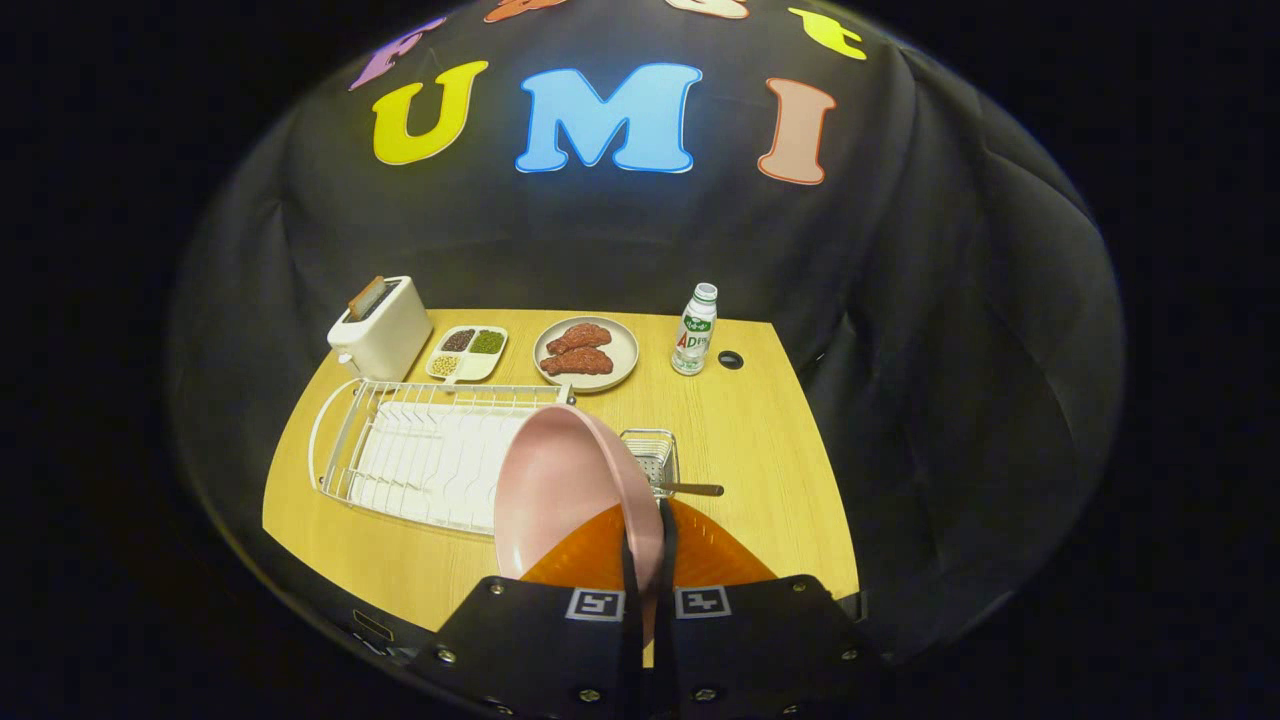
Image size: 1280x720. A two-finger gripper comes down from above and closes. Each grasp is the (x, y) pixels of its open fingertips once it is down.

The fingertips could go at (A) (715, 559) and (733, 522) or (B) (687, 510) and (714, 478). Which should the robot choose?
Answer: B

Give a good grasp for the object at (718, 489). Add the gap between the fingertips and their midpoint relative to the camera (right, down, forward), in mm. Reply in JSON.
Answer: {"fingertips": [[691, 515], [699, 470]], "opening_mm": 59, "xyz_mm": [48, 141, 315]}

